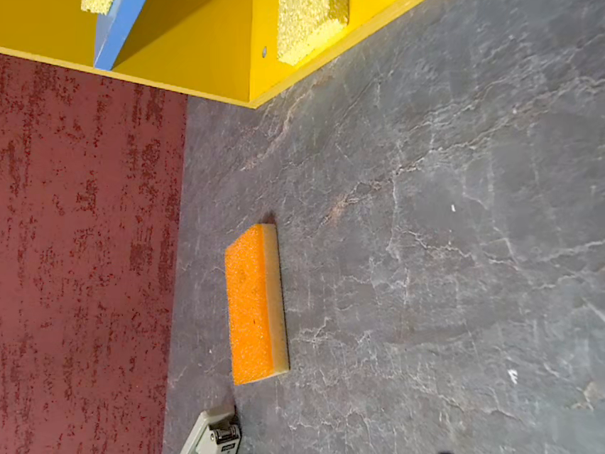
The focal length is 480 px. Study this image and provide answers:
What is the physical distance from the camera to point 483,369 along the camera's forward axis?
0.727 feet

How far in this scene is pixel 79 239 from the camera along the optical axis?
67.8 centimetres

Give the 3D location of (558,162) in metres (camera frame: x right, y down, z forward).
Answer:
(0.109, -0.026, 0.194)

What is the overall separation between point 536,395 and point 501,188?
86 millimetres

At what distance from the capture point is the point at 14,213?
64.0 cm

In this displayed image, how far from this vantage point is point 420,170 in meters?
0.265

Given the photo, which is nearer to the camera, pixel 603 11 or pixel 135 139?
pixel 603 11

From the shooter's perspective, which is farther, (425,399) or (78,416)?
(78,416)

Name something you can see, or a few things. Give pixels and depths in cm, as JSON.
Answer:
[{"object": "orange sponge", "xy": [253, 306], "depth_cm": 40.2}]

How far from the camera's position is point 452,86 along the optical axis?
24.8 centimetres

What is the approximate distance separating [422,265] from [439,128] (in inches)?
2.77

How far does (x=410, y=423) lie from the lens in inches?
10.27

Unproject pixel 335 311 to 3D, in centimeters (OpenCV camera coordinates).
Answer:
(2.4, 5.4, 33.1)

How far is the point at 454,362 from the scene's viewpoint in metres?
0.237

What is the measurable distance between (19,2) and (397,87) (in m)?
0.293

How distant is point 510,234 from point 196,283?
1.473ft

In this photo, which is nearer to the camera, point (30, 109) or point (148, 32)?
point (148, 32)

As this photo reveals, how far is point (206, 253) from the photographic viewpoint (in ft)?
1.880
